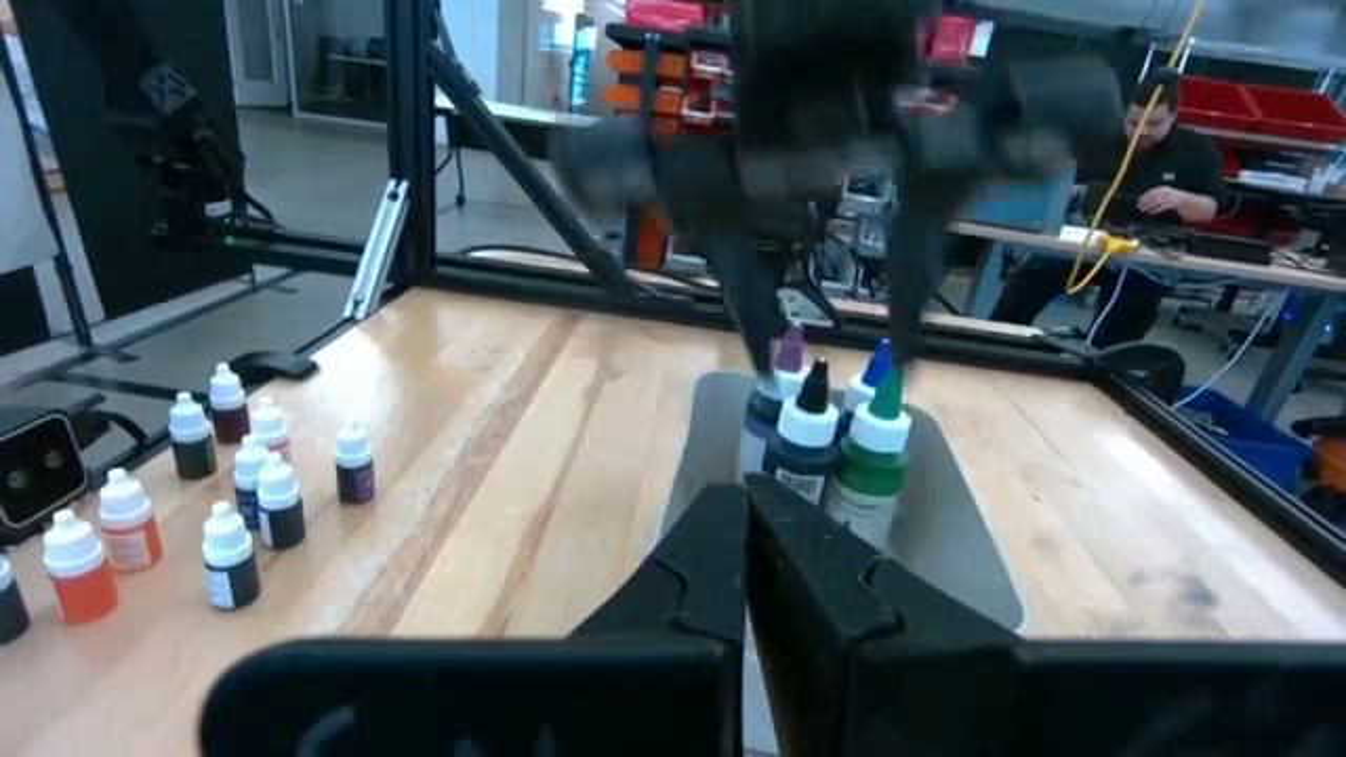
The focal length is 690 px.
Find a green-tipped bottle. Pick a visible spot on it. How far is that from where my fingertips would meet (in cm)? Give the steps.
Where the fingertips would meet: at (741, 498), depth ≈ 10.9 cm
Green-tipped bottle: at (867, 484), depth ≈ 33.5 cm
Forward = object depth - fingertip depth = 33.5 - 10.9 = 22.6 cm
Right of the fingertips ≈ 8.3 cm
Down from the fingertips ≈ 3.2 cm
Straight-line distance = √(forward² + right² + down²) = √(22.6² + 8.3² + 3.2²) = 24.3 cm
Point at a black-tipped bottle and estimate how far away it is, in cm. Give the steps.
Position in the image: (802, 451)
Edges: (782, 416), (834, 437)
Size in pixels = √((834 - 782)² + (437 - 416)²) = 56 px
Physical size ≈ 2.8 cm
Depth = focal length × physical size / size in pixels = 690 × 2.8 / 56 = 34.5 cm
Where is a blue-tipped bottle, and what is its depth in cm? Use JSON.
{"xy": [863, 387], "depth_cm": 36.0}
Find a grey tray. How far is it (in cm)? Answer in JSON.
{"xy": [941, 543], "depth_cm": 32.5}
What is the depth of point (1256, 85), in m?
3.677
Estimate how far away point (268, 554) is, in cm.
32.9
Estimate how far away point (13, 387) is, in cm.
191.4
